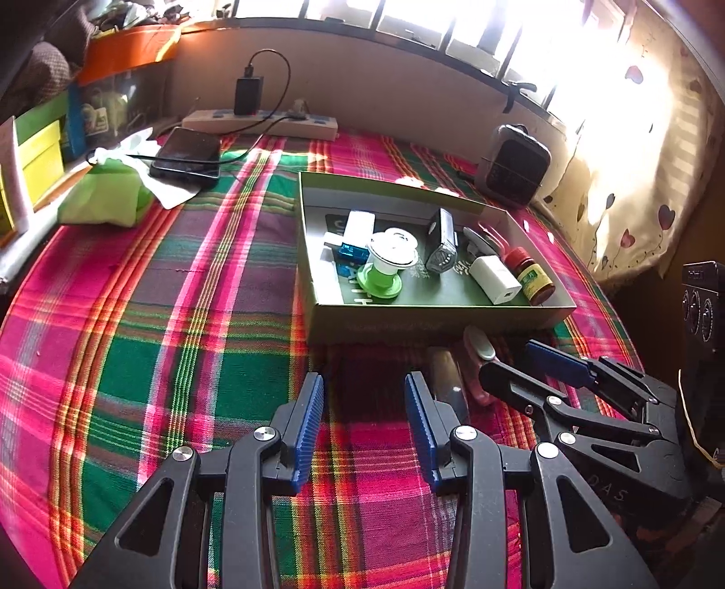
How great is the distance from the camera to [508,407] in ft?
0.53

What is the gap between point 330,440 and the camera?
4.91 inches

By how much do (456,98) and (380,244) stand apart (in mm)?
502

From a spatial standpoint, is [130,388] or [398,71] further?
[398,71]

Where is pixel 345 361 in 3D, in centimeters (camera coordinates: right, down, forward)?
(-0.9, 3.0, 15.4)

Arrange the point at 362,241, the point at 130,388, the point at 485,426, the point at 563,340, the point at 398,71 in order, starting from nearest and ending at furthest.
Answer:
1. the point at 130,388
2. the point at 485,426
3. the point at 362,241
4. the point at 563,340
5. the point at 398,71

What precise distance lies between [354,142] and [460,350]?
1.299ft

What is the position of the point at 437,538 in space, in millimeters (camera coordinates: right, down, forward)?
(39, 116, 101)

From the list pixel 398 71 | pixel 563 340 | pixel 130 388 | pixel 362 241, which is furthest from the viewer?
pixel 398 71

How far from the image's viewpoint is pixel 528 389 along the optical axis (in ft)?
0.40

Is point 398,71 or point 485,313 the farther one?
point 398,71

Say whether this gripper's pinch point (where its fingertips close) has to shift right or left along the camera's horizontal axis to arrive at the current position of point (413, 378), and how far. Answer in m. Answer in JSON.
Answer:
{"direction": "right", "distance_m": 0.021}

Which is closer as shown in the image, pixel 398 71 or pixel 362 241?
pixel 362 241

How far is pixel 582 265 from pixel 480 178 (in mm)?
251

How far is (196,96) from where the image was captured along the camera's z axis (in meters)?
0.37

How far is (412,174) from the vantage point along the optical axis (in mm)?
371

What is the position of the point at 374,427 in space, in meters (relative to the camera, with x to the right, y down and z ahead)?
(0.006, 0.061, 0.135)

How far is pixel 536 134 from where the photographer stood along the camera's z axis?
1.546ft

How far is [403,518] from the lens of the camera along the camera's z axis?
0.347 feet

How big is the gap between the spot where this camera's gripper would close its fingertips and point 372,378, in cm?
2.3

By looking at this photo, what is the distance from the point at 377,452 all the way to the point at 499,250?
234 millimetres

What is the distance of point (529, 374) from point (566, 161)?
2.010 ft

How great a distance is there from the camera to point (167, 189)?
0.19 meters

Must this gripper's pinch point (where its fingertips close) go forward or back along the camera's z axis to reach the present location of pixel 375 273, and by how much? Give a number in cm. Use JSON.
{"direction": "forward", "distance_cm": 5.4}

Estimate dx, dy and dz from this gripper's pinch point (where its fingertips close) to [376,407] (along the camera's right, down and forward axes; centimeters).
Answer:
(0.8, 1.9, 1.2)

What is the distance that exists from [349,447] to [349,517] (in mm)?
36

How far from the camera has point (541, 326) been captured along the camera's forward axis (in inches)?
8.55
